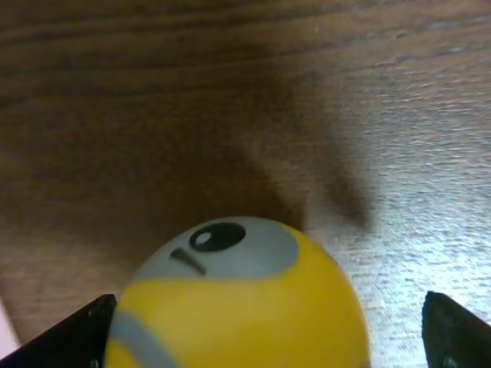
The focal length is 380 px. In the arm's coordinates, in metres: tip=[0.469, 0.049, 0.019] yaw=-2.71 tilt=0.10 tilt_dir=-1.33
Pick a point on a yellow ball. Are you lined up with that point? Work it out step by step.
Yellow ball: pixel (239, 318)
Where the gripper would land: (259, 266)
Offset right in the image ≈ -0.004 m
Offset up in the image ≈ 0.018 m, ignoring height (the point only appears below the landing spot because of the viewpoint)
Image right, in the arm's axes = (cos(yaw), sin(yaw)) = (cos(-2.71), sin(-2.71)) = (-0.908, -0.418)
Image up, in the arm's axes = (-sin(yaw), cos(yaw)) = (0.418, -0.908)
Move = offset right * image right + offset up * image up = -0.004 * (-0.908, -0.418) + 0.018 * (0.418, -0.908) = (0.011, -0.015) m
Target = tip + move = (0.469, 0.049) + (0.011, -0.015) = (0.480, 0.034) m
Length of the move = sqrt(0.011^2 + (-0.015)^2) = 0.019 m
Lined up (within 0.02 m)? 0.019 < 0.02, so yes
